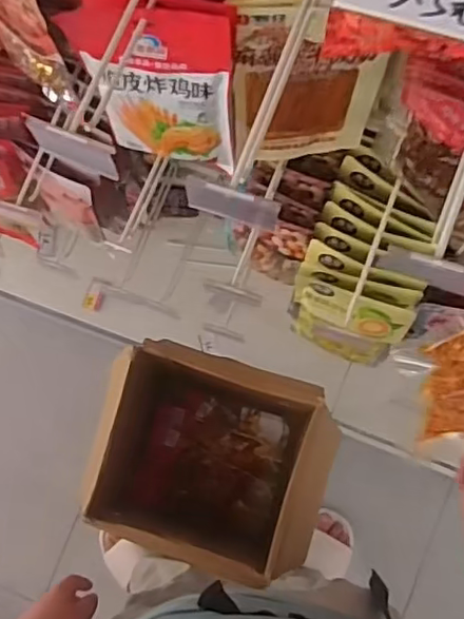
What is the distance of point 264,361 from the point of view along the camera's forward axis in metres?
1.54

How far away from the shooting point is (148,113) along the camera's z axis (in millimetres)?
756

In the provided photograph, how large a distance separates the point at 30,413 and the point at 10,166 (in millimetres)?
1168

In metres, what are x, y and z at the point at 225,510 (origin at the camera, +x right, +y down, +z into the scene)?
(-0.012, 0.345, 1.034)

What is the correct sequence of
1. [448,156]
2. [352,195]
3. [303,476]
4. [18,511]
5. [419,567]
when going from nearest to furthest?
[448,156]
[303,476]
[352,195]
[419,567]
[18,511]

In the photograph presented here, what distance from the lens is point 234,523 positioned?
1.03 meters

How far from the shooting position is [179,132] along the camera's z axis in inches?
30.58

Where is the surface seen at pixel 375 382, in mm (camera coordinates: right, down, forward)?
(329, 175, 1473)

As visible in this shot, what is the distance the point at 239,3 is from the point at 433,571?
4.372 ft

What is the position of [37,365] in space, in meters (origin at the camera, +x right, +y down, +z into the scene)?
(-0.638, 0.187, 1.985)

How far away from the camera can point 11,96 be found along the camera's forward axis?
100.7 cm

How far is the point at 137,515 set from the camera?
1017 millimetres

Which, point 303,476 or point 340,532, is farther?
point 340,532

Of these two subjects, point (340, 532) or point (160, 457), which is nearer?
point (160, 457)

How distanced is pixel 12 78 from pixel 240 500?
0.79 m

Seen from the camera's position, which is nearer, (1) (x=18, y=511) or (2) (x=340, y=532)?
(2) (x=340, y=532)

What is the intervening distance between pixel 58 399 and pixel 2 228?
3.014ft

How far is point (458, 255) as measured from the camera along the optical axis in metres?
0.80

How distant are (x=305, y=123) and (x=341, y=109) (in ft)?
0.15

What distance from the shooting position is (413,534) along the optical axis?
152.9cm

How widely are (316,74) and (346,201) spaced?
0.836 ft

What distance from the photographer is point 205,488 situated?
40.87 inches

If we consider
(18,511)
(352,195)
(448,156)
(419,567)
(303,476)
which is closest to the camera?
(448,156)
